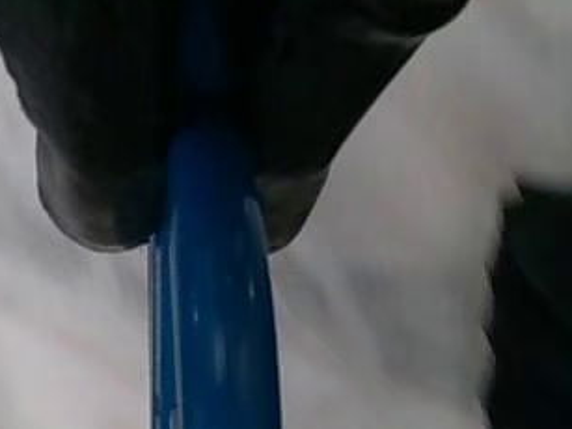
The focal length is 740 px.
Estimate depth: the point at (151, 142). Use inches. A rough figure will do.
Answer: Around 3 in
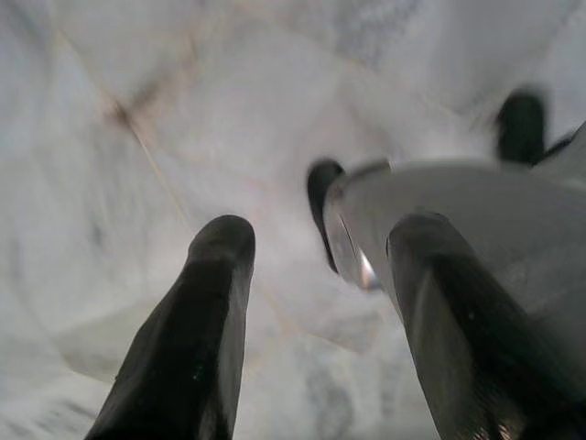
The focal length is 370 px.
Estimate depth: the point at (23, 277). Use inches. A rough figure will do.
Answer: Around 26 in
